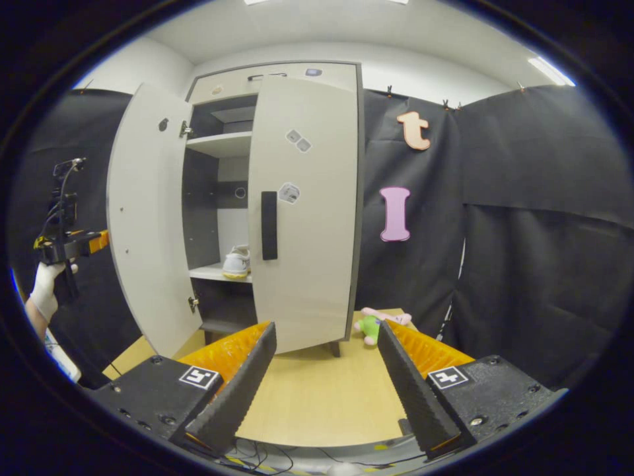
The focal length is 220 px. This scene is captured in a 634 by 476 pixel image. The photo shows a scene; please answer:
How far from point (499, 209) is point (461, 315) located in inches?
29.76

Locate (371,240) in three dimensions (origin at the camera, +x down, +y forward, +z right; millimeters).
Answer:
(17, 1075, 285)

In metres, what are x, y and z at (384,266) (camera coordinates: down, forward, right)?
(0.172, 1.092, 0.367)

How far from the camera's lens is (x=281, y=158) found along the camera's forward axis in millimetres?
431

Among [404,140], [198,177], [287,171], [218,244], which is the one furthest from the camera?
[404,140]

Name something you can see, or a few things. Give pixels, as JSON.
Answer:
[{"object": "soft toy", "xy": [376, 322]}, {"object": "cabinet", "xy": [269, 76]}]

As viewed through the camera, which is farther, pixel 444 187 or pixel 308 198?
pixel 444 187

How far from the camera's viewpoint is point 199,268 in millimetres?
627

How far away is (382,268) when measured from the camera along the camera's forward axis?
43.08 inches

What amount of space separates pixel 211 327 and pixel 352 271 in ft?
1.64

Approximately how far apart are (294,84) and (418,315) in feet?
4.67

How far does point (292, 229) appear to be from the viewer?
1.568ft

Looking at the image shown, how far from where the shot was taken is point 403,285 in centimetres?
110.7

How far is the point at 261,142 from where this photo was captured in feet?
1.34

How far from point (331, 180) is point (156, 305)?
0.56 meters

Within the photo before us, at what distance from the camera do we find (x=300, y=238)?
1.604 ft

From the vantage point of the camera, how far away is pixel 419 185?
999mm

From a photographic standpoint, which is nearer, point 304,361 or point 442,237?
point 304,361
